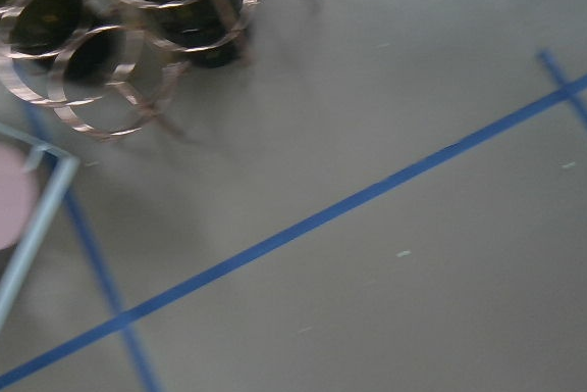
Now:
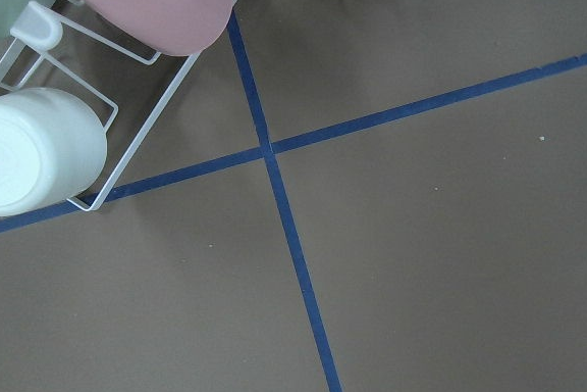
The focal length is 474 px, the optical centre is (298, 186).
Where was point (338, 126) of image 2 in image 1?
[191, 280]
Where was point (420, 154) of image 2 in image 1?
[280, 293]
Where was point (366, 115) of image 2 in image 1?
[217, 264]
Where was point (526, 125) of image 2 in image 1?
[383, 241]
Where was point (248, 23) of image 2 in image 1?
[87, 195]
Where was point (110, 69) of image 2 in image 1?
out of view
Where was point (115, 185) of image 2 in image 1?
out of view
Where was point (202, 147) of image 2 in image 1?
[56, 330]
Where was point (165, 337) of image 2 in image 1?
out of view
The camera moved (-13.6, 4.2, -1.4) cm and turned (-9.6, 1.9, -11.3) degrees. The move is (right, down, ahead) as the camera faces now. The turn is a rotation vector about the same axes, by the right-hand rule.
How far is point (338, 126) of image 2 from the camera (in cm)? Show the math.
In image 1: (191, 280)
Lens distortion: small
With the camera's turn undone = (191, 280) rotated by (9.6, -1.9, 11.3) degrees = (168, 176)
Parallax in x = 168 − 338 = -170 px
Pixels from centre = 168 − 298 = -130 px
Depth = (focal length × move right − pixels from centre × move ahead) ÷ parallax = (474 × (-13.6) − (-130) × (-1.4)) ÷ (-170) = (-6446.4 − 182) ÷ (-170) = -6628.4 ÷ (-170) = 39.0 cm
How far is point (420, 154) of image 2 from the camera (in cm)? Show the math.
In image 1: (280, 293)
Lens distortion: small
With the camera's turn undone = (280, 293) rotated by (9.6, -1.9, 11.3) degrees = (252, 206)
Parallax in x = 252 − 420 = -168 px
Pixels from centre = 252 − 298 = -46 px
Depth = (focal length × move right − pixels from centre × move ahead) ÷ parallax = (474 × (-13.6) − (-46) × (-1.4)) ÷ (-168) = (-6446.4 − 64.4) ÷ (-168) = -6510.8 ÷ (-168) = 38.8 cm
